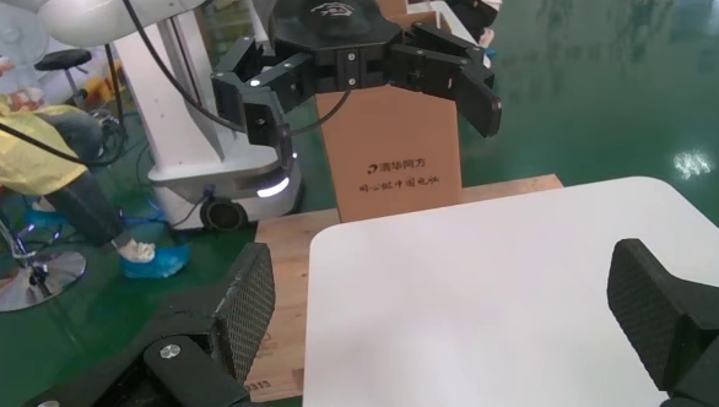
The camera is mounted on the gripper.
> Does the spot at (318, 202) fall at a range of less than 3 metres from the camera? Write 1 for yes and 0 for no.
1
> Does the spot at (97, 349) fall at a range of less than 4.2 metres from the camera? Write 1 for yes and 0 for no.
1
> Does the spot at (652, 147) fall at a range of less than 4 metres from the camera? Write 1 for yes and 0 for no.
1
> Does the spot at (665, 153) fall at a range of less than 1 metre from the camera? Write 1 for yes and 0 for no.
0
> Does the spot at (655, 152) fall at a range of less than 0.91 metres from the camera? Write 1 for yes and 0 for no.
0
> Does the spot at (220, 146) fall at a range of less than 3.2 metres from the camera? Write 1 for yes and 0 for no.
1
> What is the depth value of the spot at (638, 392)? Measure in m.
0.49 metres
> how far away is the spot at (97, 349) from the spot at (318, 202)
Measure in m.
0.94 metres
